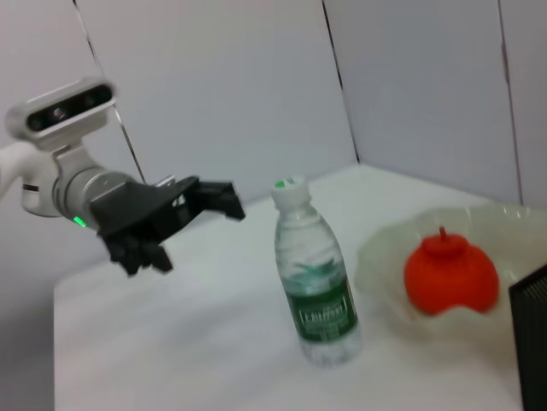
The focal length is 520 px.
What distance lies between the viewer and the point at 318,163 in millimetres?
1029

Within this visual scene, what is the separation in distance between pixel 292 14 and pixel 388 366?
0.691 metres

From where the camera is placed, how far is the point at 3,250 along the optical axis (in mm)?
848

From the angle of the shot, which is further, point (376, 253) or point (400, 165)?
point (400, 165)

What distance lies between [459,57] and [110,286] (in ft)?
1.956

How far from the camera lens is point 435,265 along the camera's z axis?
1.649ft

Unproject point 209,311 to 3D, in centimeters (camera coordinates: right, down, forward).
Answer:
(-8.7, 13.0, 64.7)

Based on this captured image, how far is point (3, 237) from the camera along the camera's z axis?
844mm

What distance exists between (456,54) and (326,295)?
1.332 ft

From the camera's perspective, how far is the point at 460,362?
1.466ft

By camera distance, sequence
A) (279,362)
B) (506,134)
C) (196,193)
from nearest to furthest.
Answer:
(196,193) → (279,362) → (506,134)

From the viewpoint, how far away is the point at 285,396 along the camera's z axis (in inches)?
18.44

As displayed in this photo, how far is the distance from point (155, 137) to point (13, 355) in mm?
445

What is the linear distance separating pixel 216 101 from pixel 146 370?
1.689 feet

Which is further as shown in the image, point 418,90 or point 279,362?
point 418,90

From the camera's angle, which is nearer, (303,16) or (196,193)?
(196,193)

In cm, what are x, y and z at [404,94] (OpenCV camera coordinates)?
(19.9, -17.8, 82.5)

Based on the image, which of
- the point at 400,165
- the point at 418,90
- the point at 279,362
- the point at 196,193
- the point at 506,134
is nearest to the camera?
the point at 196,193

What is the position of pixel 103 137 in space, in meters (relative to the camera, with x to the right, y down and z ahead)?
(-0.293, -0.116, 0.869)

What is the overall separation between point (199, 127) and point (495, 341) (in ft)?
2.063

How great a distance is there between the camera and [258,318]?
602mm

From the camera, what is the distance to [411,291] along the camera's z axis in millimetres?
519

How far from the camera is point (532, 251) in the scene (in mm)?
534
